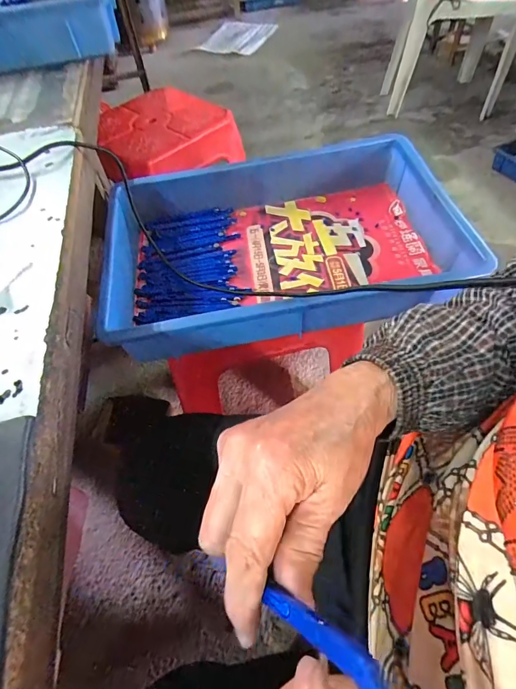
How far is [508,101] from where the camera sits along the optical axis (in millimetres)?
1563

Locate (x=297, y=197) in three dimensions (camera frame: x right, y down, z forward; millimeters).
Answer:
(64, -237, 611)

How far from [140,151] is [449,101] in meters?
1.55

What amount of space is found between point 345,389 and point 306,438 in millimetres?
49

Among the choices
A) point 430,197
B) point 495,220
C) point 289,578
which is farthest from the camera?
point 495,220

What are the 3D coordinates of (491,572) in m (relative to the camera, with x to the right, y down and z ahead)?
(0.109, 0.106, 0.176)

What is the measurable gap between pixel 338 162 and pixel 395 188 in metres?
0.10

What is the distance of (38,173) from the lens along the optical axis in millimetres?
431

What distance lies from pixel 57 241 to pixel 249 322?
0.646ft

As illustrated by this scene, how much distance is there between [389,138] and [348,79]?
6.258 feet

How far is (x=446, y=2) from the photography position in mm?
1424

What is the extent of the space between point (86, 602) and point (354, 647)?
2.627ft

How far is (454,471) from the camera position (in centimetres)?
24.0

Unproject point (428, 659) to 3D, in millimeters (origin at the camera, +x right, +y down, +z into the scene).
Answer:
(87, 161, 194)

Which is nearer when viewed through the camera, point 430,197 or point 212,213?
point 430,197

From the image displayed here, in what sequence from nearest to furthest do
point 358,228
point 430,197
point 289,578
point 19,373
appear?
point 289,578 → point 19,373 → point 430,197 → point 358,228

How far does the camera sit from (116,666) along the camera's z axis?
67.0cm

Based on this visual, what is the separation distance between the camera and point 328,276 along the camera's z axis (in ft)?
1.69

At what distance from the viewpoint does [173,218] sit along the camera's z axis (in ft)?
1.94

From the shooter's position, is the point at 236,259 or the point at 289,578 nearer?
the point at 289,578

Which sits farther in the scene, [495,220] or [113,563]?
[495,220]

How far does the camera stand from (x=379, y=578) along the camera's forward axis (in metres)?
0.26

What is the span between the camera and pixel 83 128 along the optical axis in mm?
523
